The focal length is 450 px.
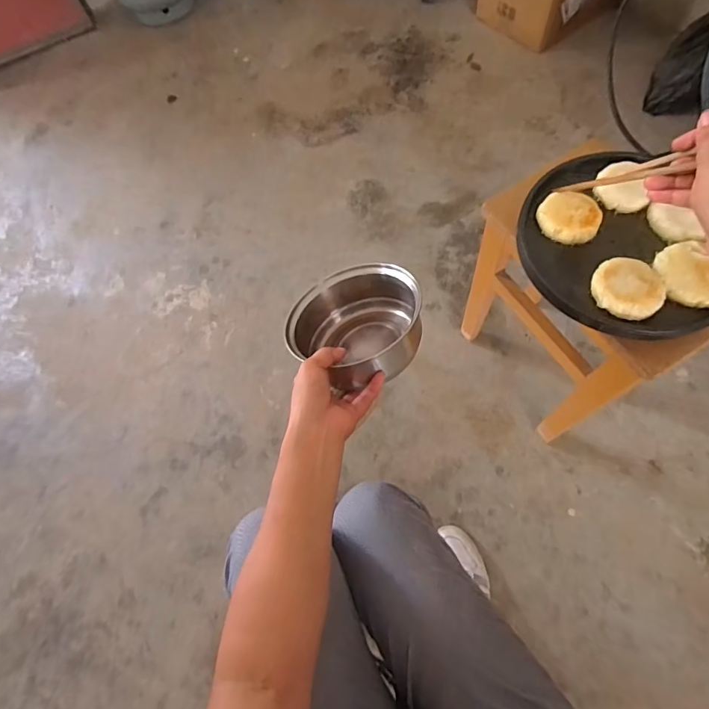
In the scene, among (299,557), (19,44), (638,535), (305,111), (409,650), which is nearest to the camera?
(299,557)

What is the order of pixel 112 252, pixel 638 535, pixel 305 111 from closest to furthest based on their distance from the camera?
pixel 638 535 → pixel 112 252 → pixel 305 111

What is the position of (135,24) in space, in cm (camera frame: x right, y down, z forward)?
(-81.7, -123.2, 160.6)

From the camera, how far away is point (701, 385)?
90.3cm

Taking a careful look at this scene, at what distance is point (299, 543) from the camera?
38.7cm

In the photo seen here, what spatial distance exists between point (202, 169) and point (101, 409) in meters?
0.727

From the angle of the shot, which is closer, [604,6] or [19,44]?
[604,6]

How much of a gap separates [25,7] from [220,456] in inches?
70.85

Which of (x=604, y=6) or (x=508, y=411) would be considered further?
(x=604, y=6)

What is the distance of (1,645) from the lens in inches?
32.83

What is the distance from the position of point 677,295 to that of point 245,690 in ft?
1.802

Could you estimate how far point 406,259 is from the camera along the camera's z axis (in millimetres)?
1100

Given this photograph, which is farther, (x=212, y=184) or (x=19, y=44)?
(x=19, y=44)

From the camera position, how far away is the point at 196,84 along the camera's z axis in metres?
1.453

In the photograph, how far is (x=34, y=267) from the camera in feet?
3.897

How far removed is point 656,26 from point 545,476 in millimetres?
1440

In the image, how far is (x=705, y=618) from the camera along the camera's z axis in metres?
0.769

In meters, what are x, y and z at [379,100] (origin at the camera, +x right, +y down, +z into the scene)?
(0.076, -0.771, 1.314)

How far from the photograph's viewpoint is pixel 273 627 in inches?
14.40

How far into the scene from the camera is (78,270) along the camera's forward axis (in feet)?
3.879

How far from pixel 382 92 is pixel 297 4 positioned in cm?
58.0

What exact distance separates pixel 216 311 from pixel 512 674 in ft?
2.984

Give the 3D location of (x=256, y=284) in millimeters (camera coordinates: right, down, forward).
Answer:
(-247, -179, 1117)
